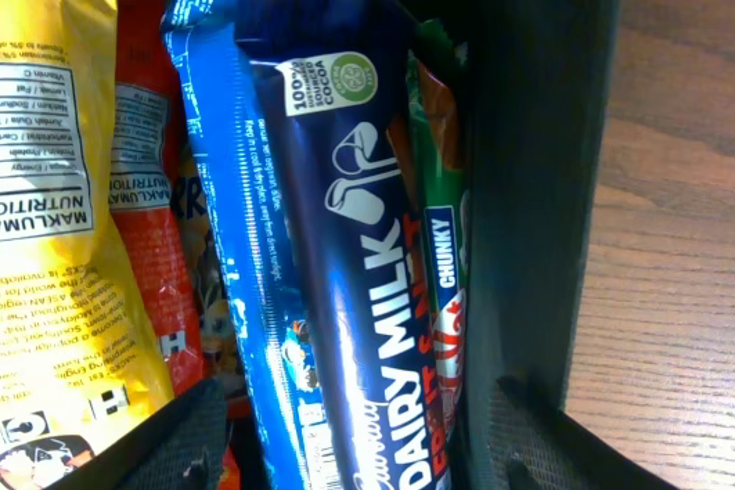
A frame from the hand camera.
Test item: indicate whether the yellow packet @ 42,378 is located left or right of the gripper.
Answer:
left
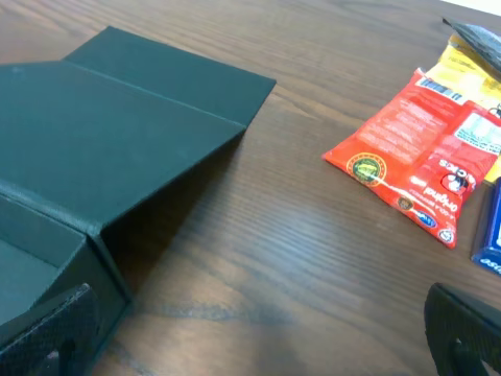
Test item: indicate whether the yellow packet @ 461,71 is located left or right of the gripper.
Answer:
right
